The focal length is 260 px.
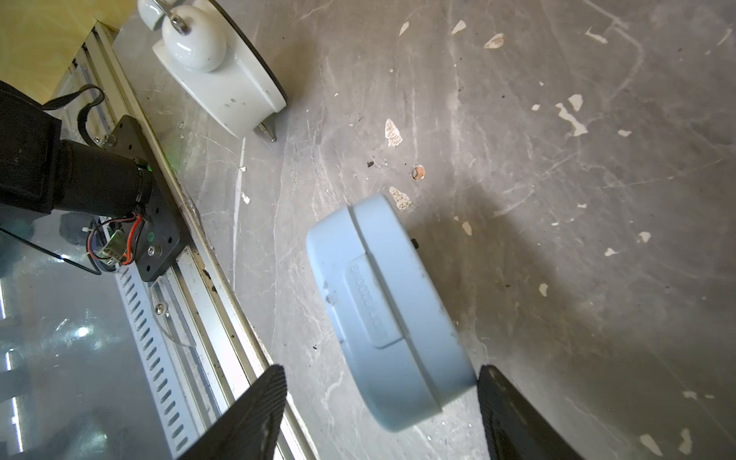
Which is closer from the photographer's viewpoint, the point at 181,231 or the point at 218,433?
the point at 218,433

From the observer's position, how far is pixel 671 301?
0.131 metres

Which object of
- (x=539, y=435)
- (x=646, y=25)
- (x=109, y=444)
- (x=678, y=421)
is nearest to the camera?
(x=539, y=435)

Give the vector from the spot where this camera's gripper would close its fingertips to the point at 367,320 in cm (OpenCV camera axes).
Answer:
(-0.4, -2.0, 0.1)

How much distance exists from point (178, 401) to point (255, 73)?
277 mm

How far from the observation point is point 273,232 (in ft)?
0.749

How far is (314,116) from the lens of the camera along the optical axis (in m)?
0.227

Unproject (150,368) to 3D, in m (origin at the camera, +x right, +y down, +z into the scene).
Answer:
(-0.229, 0.129, 0.261)

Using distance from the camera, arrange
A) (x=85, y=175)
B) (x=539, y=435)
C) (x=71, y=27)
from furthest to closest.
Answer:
(x=71, y=27)
(x=85, y=175)
(x=539, y=435)

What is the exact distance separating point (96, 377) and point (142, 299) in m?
0.109

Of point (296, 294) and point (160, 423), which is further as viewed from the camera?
point (160, 423)

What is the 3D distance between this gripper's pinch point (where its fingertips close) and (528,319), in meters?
0.106

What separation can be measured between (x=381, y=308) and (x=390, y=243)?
24 millimetres

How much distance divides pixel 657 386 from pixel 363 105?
24.1cm

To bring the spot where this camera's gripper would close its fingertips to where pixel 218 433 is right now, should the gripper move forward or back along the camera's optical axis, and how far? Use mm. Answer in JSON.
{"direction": "back", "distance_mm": 28}

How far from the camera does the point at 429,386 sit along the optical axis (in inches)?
3.53

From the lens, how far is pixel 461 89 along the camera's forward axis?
0.603ft

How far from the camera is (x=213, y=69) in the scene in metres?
0.166

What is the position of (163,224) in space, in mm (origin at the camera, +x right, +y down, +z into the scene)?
(-219, -7, 266)

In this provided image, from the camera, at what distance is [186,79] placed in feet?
0.553

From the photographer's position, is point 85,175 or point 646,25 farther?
point 85,175

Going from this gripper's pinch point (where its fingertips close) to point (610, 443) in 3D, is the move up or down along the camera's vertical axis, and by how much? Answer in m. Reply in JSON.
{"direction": "down", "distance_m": 0.052}

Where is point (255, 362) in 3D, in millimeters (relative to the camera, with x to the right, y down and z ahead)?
(-102, 103, 217)

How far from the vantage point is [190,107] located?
0.961 feet

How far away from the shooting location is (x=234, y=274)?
23.9cm

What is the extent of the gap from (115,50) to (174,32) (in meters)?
0.360
